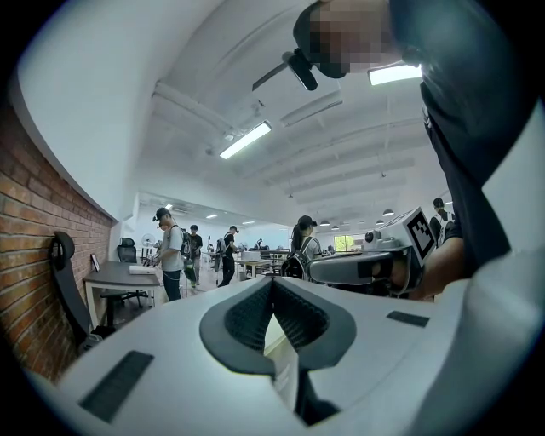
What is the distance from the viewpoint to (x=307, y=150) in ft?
9.404

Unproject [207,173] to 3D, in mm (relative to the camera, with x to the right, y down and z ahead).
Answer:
(-1675, -1115, 3118)

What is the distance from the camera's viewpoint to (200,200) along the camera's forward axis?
9.859ft

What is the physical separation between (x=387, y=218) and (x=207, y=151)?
7030mm

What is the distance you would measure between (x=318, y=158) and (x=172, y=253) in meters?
4.021

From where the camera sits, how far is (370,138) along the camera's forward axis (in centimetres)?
243.6

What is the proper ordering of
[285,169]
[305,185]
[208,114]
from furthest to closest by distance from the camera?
[305,185], [285,169], [208,114]

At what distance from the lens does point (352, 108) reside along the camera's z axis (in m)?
1.705

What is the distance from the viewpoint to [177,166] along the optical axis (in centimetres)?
251.5

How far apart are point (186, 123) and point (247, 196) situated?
2724 millimetres

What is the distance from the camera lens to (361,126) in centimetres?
203.8

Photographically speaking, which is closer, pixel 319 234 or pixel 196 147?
pixel 196 147

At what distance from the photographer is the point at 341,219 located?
5326 millimetres

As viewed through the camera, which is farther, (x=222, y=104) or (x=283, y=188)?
(x=283, y=188)

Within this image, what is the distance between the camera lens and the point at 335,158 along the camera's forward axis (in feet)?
11.144

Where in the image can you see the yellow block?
(274, 339)

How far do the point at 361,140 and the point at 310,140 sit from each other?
1.374 meters

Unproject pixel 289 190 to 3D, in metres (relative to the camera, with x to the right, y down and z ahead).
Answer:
(0.715, -1.004, 5.041)
